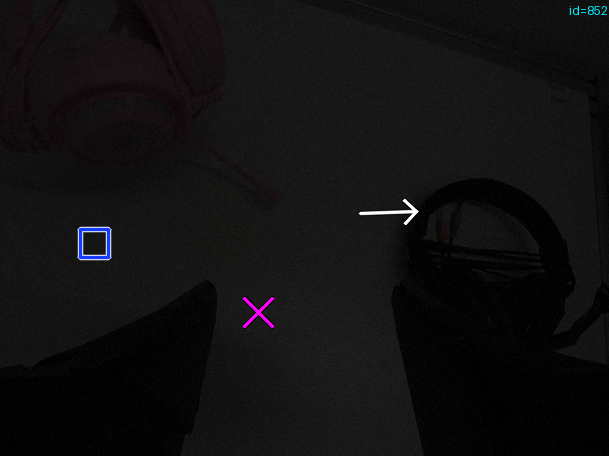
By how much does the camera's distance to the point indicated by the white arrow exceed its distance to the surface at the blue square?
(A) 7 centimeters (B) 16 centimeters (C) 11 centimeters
A
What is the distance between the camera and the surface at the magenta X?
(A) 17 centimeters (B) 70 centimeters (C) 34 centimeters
C
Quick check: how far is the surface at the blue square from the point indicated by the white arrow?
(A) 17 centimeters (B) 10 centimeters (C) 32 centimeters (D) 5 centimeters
C
